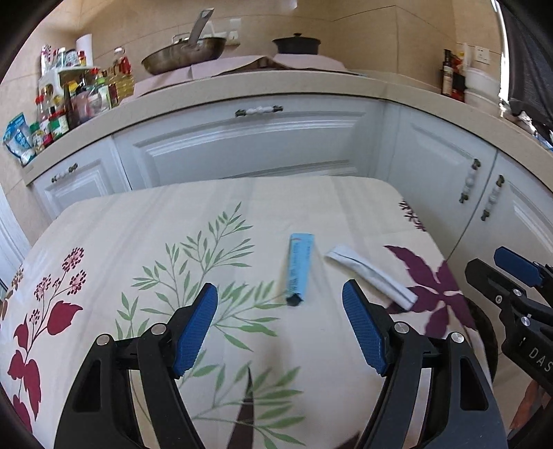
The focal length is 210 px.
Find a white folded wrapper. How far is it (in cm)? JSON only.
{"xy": [369, 276], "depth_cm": 17.1}
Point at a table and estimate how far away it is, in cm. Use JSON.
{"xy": [103, 249], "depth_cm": 22.2}
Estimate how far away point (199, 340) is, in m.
0.085
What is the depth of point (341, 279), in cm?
18.2
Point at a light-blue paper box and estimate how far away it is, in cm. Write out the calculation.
Pixel: (298, 267)
Opposite edges: (287, 268), (309, 270)
Size in the image = √((309 - 287)² + (270 - 268)²) = 22 px
Actual size ≈ 2.0 cm
Distance from the camera = focal length · actual size / size in the image = 210 · 2.0 / 22 = 19.1 cm
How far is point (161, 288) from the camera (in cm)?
17.8
